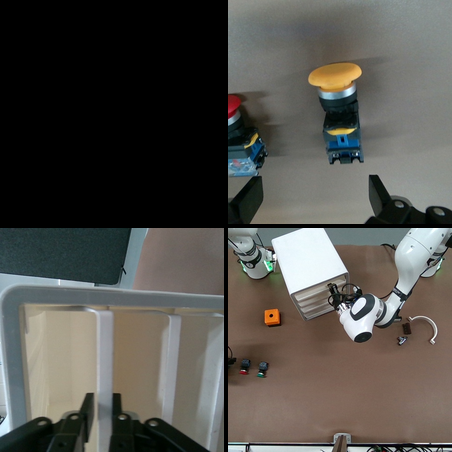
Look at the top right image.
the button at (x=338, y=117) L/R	right
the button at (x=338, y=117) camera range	6 inches
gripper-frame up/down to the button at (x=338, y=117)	up: 2 inches
